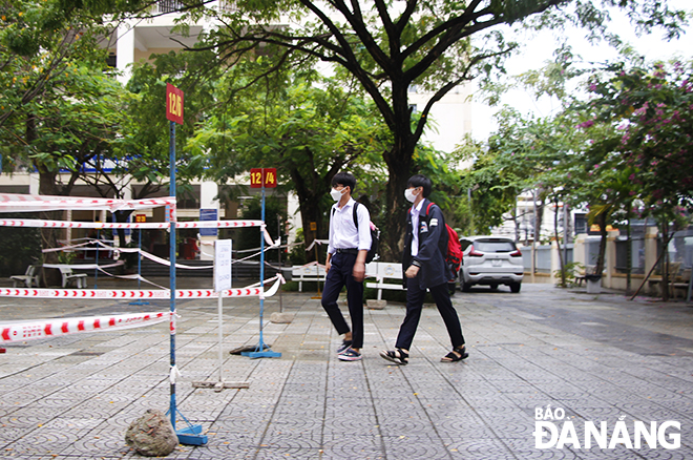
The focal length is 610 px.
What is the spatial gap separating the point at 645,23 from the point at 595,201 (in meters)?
9.03

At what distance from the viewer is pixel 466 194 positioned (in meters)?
34.1

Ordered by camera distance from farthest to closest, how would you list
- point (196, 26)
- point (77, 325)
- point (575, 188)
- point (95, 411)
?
1. point (196, 26)
2. point (575, 188)
3. point (95, 411)
4. point (77, 325)

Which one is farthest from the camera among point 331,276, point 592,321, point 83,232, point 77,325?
point 83,232

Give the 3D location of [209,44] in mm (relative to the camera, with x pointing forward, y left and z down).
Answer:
(13000, 2927, -3959)

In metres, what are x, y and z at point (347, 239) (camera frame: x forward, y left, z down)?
(6.66, -0.01, 0.11)

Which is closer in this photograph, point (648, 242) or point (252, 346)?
point (252, 346)

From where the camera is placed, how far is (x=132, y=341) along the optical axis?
7.84 metres

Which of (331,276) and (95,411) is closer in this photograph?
(95,411)

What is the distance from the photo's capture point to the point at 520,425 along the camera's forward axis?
4.24 metres

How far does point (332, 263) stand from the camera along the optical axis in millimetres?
6742

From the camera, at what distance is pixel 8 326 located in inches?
127

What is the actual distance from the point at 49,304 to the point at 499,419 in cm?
1230

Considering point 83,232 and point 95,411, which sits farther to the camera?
point 83,232

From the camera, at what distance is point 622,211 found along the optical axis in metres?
19.5

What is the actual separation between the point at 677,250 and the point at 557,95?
358 inches

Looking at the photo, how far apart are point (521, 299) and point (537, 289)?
6.12 meters

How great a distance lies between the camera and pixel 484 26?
40.1ft

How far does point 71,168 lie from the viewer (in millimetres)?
17609

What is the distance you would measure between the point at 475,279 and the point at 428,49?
24.2 ft

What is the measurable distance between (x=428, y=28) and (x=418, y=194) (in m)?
9.61

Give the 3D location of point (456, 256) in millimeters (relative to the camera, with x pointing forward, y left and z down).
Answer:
(6957, -1254, 306)

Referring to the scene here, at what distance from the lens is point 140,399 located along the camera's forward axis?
191 inches
